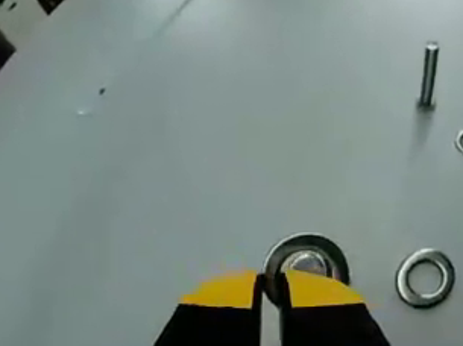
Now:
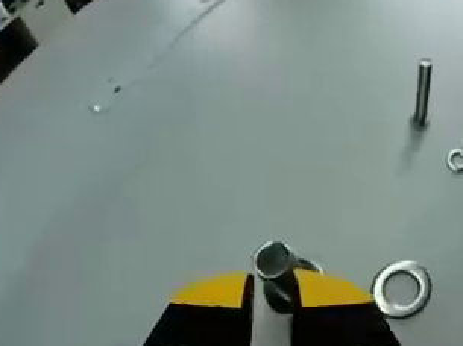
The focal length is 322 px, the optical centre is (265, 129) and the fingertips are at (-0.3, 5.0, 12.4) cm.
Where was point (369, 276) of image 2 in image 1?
[392, 267]
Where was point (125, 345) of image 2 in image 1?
out of view
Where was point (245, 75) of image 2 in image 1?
[235, 65]
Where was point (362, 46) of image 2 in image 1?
[353, 26]
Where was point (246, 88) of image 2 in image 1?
[239, 79]
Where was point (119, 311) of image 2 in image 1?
[127, 314]
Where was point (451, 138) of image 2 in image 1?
[459, 119]
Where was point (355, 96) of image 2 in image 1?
[354, 80]
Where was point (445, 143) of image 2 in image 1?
[453, 124]
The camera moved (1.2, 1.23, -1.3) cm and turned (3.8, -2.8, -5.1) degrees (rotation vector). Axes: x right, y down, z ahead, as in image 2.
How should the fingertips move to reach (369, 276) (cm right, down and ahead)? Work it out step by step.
In image 1: (392, 267)
Lens distortion: significant, but it mostly cancels in the depth
With the camera's turn undone = (392, 267) rotated by (-3.8, 2.8, 5.1) degrees = (401, 308)
Parallax in x = 401 - 369 = 32 px
Pixels from centre = 401 - 265 = 136 px
Depth = (focal length * move right - pixels from centre * move ahead) / parallax = (322 * 1.2 - 136 * (-1.3)) / 32 = (386.4 - (-176.8)) / 32 = 563.2 / 32 = 17.6 cm
Right of the camera ≈ 6.4 cm
Down from the camera ≈ 9.1 cm
From the fingertips = (right, down, depth) - fingertips = (6.4, 9.1, 17.6) - (-0.3, 5.0, 12.4) = (6.7, 4.1, 5.2) cm
Would the fingertips close on that exact spot? no
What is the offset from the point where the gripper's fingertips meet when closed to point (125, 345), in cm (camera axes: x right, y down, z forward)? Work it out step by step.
In image 1: out of view, so can't triangulate
Depth ≈ 17.4 cm
Right of the camera ≈ -10.0 cm
Down from the camera ≈ 15.3 cm
From the fingertips = (right, down, depth) - fingertips = (-10.0, 15.3, 17.4) - (-0.3, 5.0, 12.4) = (-9.7, 10.3, 5.0) cm
Would the fingertips close on that exact spot? no
